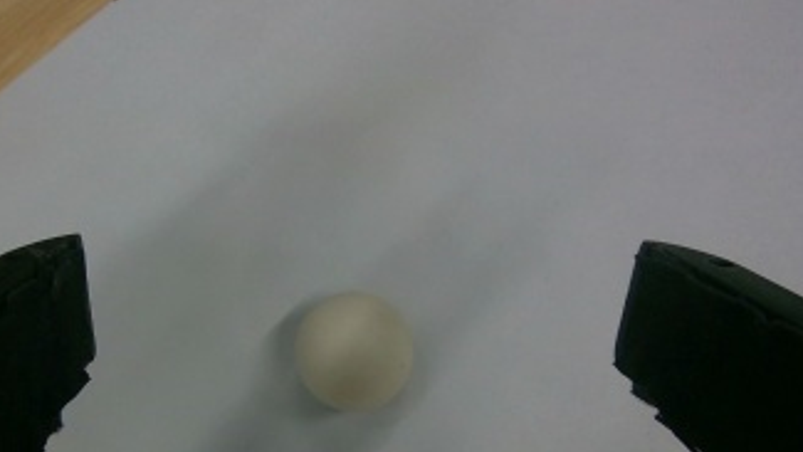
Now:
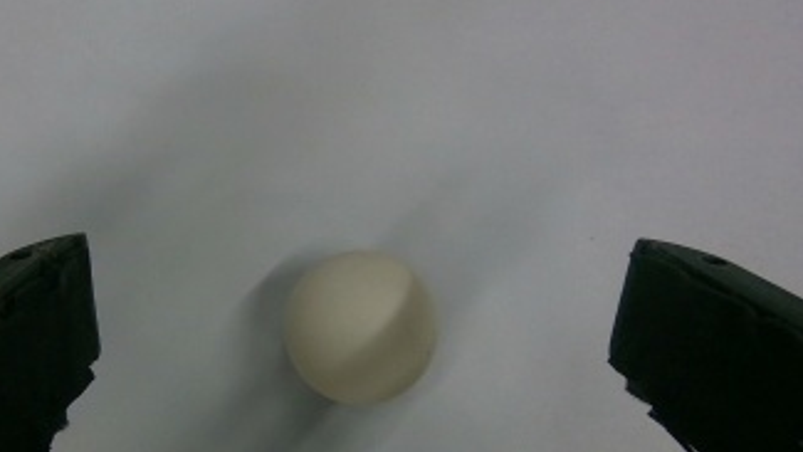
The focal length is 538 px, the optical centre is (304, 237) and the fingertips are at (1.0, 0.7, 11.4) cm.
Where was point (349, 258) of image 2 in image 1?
[343, 296]
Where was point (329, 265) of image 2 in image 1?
[327, 303]
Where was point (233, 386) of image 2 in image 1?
[254, 406]
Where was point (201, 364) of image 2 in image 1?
[227, 388]
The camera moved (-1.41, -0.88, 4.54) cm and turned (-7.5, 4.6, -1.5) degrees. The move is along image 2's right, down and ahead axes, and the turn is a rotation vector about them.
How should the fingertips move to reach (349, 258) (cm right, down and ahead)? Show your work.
Same point in image 1: (343, 296)
Lens distortion: small
Corrected for the turn = (343, 296) rotated by (7.5, -4.6, 1.5) degrees = (299, 226)
Shift in x = 299 - 349 = -50 px
Pixels from centre = 299 - 304 = -5 px
Depth = (focal length * move right - pixels from centre * move ahead) / shift = (538 * (-1.41) - (-5) * 4.54) / (-50) = (-758.58 - (-22.7)) / (-50) = -735.88 / (-50) = 14.7 cm
Right of the camera = (x - centre x) * depth / focal length = (349 - 304) * 14.7 / 538 = 1.2 cm
Down from the camera = (y - centre y) * depth / focal length = (258 - 237) * 14.7 / 538 = 0.6 cm
Offset = (right, down, depth) - fingertips = (1.2, 0.6, 14.7) - (1.0, 0.7, 11.4) = (0.2, -0.1, 3.3) cm
If I closed now, would that point be between the fingertips? no
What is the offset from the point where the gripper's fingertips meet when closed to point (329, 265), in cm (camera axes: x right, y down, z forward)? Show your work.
Same point in image 1: (327, 303)
Lens distortion: small
Corrected for the turn = (327, 303) rotated by (7.5, -4.6, 1.5) degrees = (283, 232)
Shift in x = 283 - 329 = -46 px
Pixels from centre = 283 - 304 = -21 px
Depth = (focal length * move right - pixels from centre * move ahead) / shift = (538 * (-1.41) - (-21) * 4.54) / (-46) = (-758.58 - (-95.34)) / (-46) = -663.24 / (-46) = 14.4 cm
Right of the camera = (x - centre x) * depth / focal length = (329 - 304) * 14.4 / 538 = 0.7 cm
Down from the camera = (y - centre y) * depth / focal length = (265 - 237) * 14.4 / 538 = 0.7 cm
Offset = (right, down, depth) - fingertips = (0.7, 0.7, 14.4) - (1.0, 0.7, 11.4) = (-0.3, 0.0, 3.0) cm
If I closed now, would that point be between the fingertips? no
